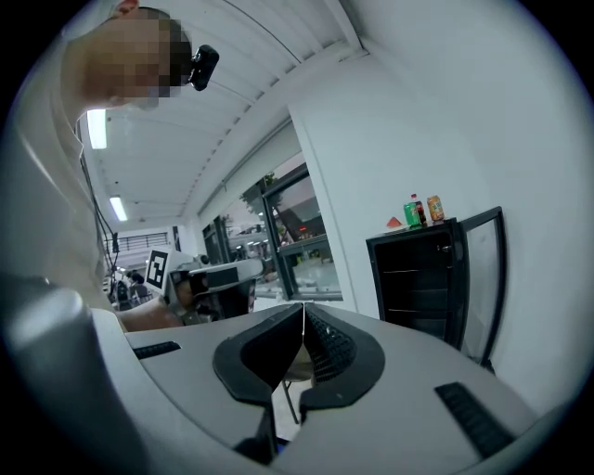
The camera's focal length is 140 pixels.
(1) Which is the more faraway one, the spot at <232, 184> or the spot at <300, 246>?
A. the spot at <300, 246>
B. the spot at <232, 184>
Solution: B.
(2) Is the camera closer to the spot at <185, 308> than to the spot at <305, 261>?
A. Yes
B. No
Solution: A.
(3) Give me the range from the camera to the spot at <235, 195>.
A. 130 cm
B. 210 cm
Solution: B.
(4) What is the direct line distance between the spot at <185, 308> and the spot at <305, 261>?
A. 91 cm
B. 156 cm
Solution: B.
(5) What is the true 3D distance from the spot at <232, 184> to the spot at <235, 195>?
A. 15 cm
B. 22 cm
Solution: B.
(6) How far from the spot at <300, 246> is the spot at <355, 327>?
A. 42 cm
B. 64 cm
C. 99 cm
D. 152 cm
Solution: D.
